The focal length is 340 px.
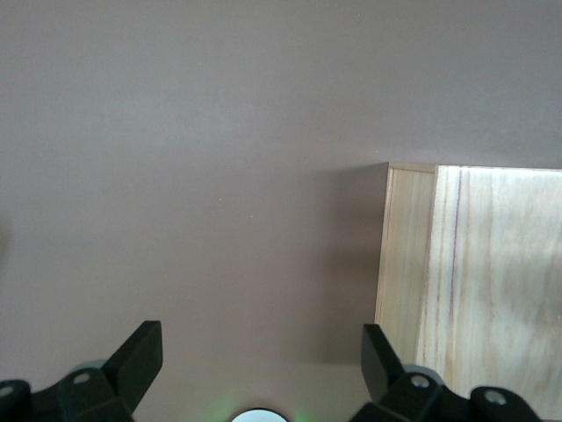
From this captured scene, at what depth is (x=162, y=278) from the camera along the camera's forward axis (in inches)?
26.43

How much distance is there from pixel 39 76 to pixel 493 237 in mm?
788

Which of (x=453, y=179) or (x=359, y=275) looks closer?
(x=453, y=179)

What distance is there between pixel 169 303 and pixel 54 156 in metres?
0.35

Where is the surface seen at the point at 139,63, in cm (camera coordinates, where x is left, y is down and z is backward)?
(26.0, -27.1, -60.8)

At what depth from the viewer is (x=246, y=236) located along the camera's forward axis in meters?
0.65

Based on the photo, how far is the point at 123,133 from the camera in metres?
0.63

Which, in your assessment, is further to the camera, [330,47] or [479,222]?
[330,47]

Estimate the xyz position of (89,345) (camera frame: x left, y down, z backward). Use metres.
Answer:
(0.402, 0.269, -0.697)

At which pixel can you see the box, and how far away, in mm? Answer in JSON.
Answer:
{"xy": [492, 281], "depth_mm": 438}

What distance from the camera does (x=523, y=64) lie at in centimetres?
59.6

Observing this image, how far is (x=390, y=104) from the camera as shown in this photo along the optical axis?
2.004 feet

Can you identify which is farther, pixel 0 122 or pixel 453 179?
pixel 0 122

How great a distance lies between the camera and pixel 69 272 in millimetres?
673

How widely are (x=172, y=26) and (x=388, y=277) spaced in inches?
23.19

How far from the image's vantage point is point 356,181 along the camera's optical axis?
0.63 meters

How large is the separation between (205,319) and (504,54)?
740mm

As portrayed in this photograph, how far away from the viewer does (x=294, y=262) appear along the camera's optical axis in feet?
2.17
